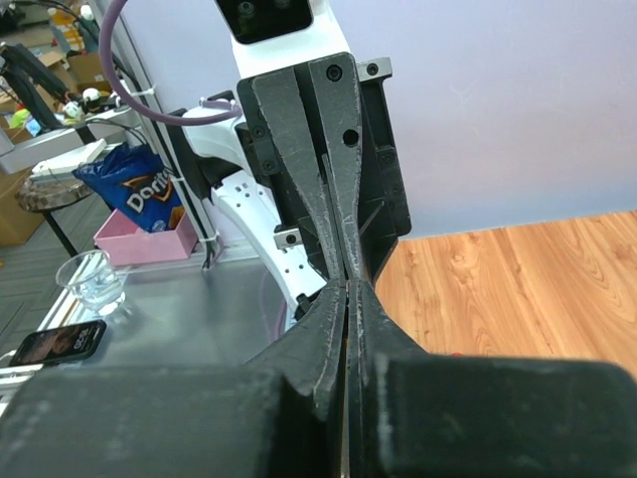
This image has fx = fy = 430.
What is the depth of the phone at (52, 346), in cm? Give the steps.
Physical size ≈ 15.1 cm
Endpoints: (15, 354), (101, 337)
Size in pixels = sqrt((101 - 15)^2 + (354 - 337)^2) = 88 px
Depth = focal length * physical size / size in pixels = 430 * 15.1 / 88 = 73.8 cm
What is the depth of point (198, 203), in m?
0.806
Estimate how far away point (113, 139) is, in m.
0.740
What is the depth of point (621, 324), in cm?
60.7
